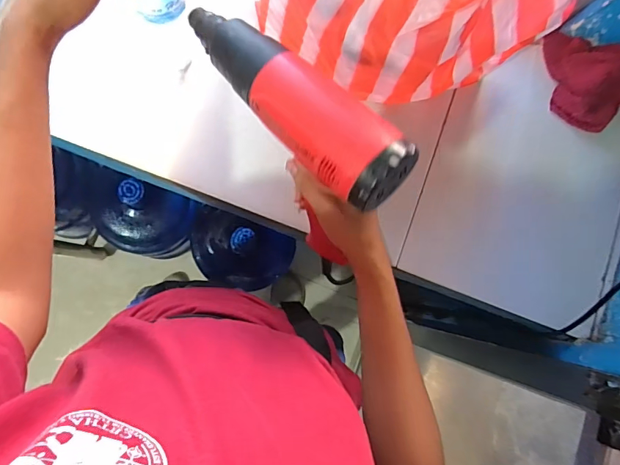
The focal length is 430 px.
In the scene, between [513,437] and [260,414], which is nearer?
[260,414]

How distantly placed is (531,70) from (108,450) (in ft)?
2.30

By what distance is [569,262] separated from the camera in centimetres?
64.0

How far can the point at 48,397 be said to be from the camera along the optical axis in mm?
266

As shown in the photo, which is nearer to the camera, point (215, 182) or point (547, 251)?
point (215, 182)

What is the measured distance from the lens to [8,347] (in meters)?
0.27

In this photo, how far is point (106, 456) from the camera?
20.3 cm

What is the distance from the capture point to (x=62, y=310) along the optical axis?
4.034 feet

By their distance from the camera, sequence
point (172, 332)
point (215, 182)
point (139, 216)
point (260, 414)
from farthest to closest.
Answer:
point (139, 216)
point (215, 182)
point (172, 332)
point (260, 414)

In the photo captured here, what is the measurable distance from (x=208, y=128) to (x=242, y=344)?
1.047 feet

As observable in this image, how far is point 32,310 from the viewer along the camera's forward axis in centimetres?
33.0

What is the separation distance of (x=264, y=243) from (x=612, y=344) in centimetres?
65.8

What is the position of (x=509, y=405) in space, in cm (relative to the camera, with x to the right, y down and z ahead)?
(64.6, 56.2, 143.1)

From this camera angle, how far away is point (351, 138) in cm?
34.5

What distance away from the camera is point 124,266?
4.252ft

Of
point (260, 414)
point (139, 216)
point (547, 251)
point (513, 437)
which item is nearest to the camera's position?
point (260, 414)

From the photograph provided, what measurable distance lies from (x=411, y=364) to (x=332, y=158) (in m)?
0.22

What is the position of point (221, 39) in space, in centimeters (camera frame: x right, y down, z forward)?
(-8.4, -18.2, 39.7)

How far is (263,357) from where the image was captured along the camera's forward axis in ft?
1.21

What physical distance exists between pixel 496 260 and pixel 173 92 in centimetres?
51.2

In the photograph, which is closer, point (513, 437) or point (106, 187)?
point (106, 187)

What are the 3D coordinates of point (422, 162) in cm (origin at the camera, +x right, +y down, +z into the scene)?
(15.7, -9.8, 60.8)

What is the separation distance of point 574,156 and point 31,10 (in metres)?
0.70
